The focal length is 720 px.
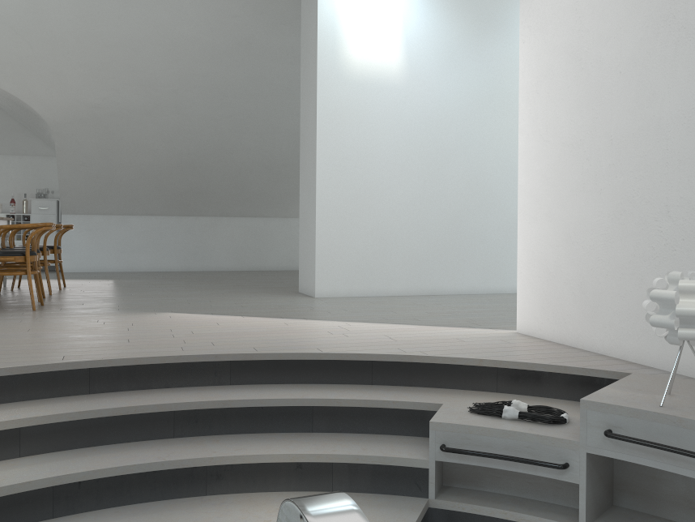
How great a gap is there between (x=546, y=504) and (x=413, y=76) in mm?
5346

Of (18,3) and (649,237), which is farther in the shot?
(18,3)

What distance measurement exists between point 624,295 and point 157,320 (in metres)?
3.31

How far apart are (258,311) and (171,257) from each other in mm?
6232

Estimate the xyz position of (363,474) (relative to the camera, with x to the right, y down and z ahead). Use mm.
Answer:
(73, 973, 3314)

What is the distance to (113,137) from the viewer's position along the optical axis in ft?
33.3

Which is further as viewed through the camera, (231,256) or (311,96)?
(231,256)

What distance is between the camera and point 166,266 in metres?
11.9

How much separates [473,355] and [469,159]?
4.25 metres

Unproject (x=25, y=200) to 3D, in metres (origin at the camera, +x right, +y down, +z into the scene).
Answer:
(-5.12, -0.96, 11.54)

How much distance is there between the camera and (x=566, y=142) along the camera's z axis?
14.1 feet

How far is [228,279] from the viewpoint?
33.0 feet

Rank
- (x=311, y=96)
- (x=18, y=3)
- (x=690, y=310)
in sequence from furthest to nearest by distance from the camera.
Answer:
1. (x=18, y=3)
2. (x=311, y=96)
3. (x=690, y=310)

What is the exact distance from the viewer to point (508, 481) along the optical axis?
3.29 meters

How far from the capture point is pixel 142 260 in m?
11.7

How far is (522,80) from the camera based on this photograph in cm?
476

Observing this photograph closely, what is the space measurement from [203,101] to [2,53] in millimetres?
2506

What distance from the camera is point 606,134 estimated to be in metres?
3.94

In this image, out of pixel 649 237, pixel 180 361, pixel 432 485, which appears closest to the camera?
pixel 432 485

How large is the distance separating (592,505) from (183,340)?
2.55 metres

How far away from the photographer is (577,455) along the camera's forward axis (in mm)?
2933

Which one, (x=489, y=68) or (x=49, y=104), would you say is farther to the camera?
(x=49, y=104)

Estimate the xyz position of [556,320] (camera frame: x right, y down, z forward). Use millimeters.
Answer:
(1293, 367, 4417)
